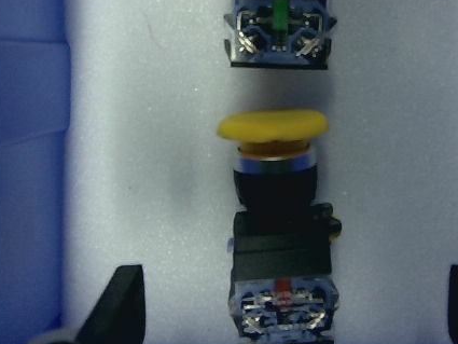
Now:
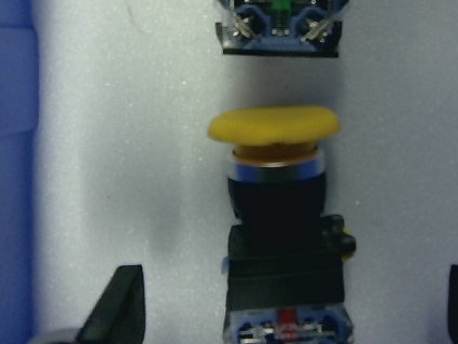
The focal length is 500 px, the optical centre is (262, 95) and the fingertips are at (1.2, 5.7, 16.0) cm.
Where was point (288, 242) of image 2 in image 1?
[284, 224]
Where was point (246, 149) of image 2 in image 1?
[249, 145]
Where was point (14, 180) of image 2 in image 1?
[49, 173]
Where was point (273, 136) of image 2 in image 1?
[272, 135]
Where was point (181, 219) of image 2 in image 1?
[192, 207]
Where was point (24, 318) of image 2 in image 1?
[55, 292]
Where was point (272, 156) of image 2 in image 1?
[271, 152]
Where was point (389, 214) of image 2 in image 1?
[372, 203]
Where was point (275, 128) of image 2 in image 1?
[274, 128]
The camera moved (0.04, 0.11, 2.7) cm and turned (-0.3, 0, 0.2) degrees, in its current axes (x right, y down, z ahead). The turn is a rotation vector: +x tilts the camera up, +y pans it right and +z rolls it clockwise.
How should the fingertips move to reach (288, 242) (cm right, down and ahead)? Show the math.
Same point in image 1: (284, 224)
Lens distortion: small
Corrected for the turn = (284, 224) rotated by (0.3, 0, -0.2) degrees = (284, 221)
Parallax in y = 221 - 242 = -21 px
Pixels from centre = 221 - 95 = 126 px
Depth = (focal length * move down - pixels from centre * move ahead) / parallax = (500 * 0.11 - 126 * 2.7) / (-21) = (55 - 340.2) / (-21) = -285.2 / (-21) = 13.6 cm
Right of the camera = (x - centre x) * depth / focal length = (288 - 262) * 13.6 / 500 = 0.7 cm
Down from the camera = (y - centre y) * depth / focal length = (242 - 95) * 13.6 / 500 = 4.0 cm
From the fingertips = (right, down, depth) - fingertips = (0.7, 4.0, 13.6) - (1.2, 5.7, 16.0) = (-0.5, -1.7, -2.4) cm
If I closed now, would that point be between the fingertips? no
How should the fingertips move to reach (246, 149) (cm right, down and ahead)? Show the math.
Same point in image 1: (249, 145)
Lens distortion: small
Corrected for the turn = (249, 145) rotated by (0.3, 0, -0.2) degrees = (249, 142)
Parallax in y = 142 - 149 = -7 px, too small to triangulate
Depth by eye ≈ 14.8 cm
Right of the camera = (x - centre x) * depth / focal length = (246 - 262) * 14.8 / 500 = -0.5 cm
Down from the camera = (y - centre y) * depth / focal length = (149 - 95) * 14.8 / 500 = 1.6 cm
From the fingertips = (right, down, depth) - fingertips = (-0.5, 1.6, 14.8) - (1.2, 5.7, 16.0) = (-1.7, -4.1, -1.2) cm
If I closed now, would that point be between the fingertips? no
